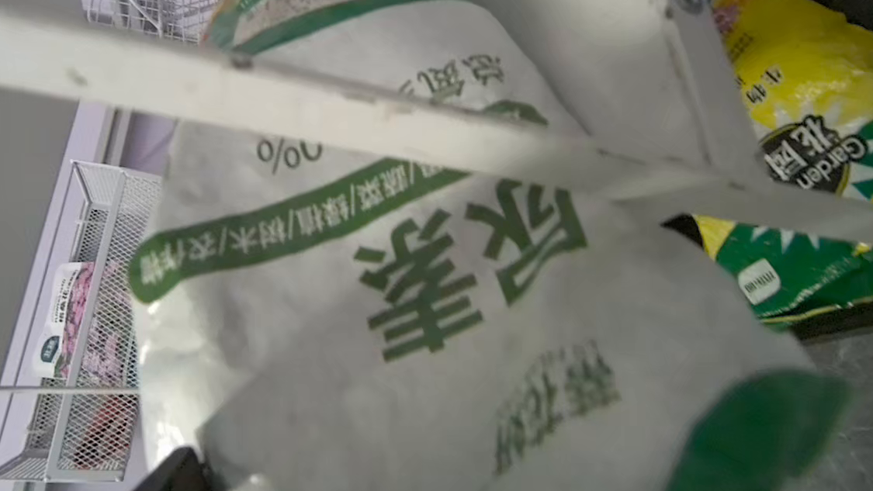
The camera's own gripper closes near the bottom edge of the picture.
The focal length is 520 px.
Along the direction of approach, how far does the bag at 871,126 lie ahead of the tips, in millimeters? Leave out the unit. 105
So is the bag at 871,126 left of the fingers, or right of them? right
